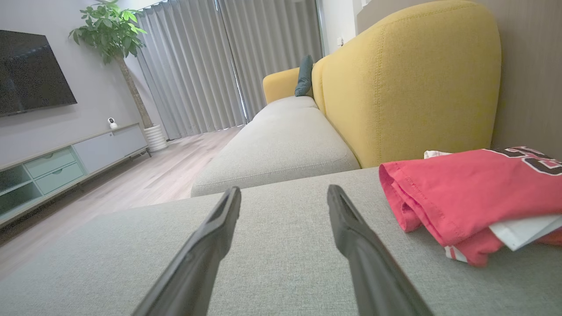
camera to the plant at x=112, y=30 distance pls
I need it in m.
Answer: 2.57
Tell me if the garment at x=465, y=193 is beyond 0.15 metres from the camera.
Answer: yes
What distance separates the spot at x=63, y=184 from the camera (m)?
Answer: 1.86
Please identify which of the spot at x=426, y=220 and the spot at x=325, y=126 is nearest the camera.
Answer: spot at x=426, y=220
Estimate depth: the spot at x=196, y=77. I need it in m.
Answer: 3.56
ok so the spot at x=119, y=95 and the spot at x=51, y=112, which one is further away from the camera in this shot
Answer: spot at x=119, y=95
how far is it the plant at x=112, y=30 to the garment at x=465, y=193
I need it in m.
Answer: 3.75
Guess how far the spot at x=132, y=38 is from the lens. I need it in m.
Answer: 2.74
